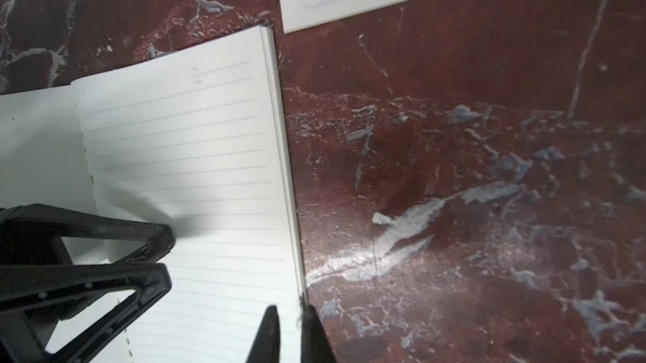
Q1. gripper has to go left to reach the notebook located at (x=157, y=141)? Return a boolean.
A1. true

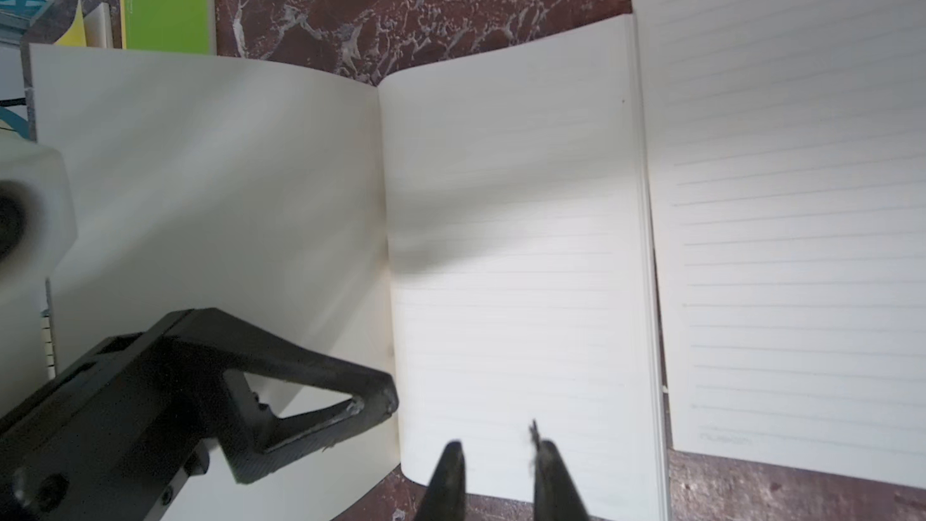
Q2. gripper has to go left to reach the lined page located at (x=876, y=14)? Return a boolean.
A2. false

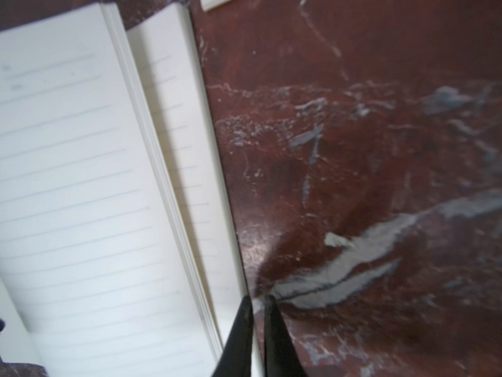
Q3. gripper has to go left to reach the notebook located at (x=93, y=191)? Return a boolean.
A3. true

